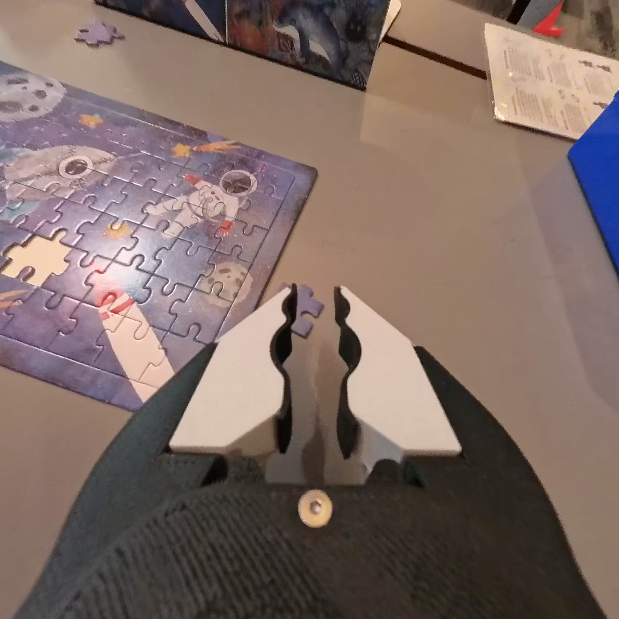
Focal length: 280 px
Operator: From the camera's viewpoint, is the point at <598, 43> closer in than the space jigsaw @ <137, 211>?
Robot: no
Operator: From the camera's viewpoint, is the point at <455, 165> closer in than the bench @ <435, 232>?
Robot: no
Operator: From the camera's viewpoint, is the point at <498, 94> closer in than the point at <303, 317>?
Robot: no
